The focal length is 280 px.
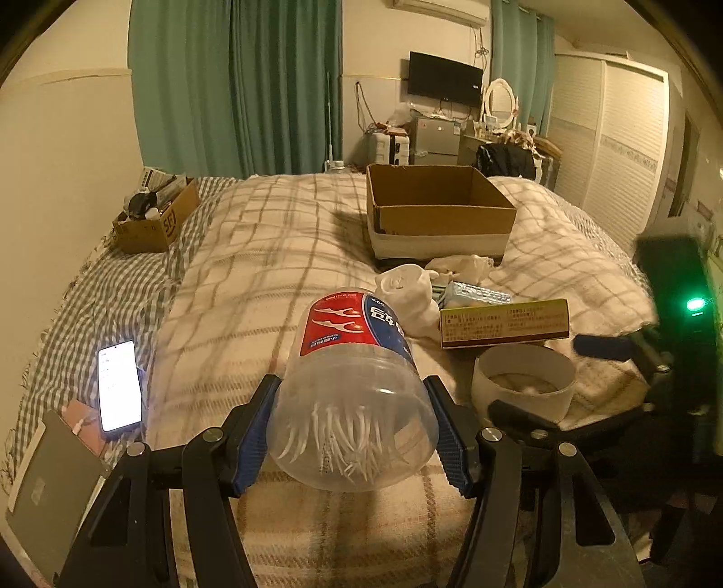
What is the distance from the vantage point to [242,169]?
2.10 metres

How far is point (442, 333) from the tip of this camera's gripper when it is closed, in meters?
0.10

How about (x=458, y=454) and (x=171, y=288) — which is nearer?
(x=458, y=454)

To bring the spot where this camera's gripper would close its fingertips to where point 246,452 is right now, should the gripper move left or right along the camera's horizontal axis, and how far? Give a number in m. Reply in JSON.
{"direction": "left", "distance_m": 0.030}

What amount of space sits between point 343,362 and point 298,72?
100.98 inches

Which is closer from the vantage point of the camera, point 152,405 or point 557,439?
point 557,439

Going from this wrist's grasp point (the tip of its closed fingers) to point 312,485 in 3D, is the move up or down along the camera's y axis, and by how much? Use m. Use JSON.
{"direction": "down", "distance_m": 0.031}

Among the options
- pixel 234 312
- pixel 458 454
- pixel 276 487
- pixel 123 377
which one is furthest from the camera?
pixel 123 377

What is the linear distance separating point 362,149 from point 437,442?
256.0 cm

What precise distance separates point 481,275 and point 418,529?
337 millimetres

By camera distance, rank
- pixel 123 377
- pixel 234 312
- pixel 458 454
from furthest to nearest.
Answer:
pixel 123 377
pixel 234 312
pixel 458 454

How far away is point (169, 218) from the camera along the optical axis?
1.608 ft

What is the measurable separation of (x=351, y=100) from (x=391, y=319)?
2.50 m

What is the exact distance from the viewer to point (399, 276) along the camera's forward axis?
222 millimetres

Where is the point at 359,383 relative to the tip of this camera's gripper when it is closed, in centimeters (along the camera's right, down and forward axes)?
(0.3, -1.3, -4.9)

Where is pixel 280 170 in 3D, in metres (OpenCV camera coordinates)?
(-0.636, -1.260, 2.239)

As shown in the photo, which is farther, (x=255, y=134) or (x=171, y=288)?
(x=255, y=134)

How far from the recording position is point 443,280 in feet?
1.21

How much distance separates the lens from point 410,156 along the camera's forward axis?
1943mm

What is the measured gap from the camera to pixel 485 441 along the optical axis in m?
0.07

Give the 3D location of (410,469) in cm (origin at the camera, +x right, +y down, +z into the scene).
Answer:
(2.1, 5.7, 8.7)

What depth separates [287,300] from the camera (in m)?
0.22

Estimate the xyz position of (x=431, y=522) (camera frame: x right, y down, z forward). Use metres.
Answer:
(0.037, 0.098, 0.097)

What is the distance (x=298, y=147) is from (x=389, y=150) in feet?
2.73

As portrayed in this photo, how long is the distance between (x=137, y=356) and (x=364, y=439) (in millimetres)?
400

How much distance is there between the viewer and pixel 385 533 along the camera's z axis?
0.306 feet

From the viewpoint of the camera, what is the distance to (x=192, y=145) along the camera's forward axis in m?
1.11
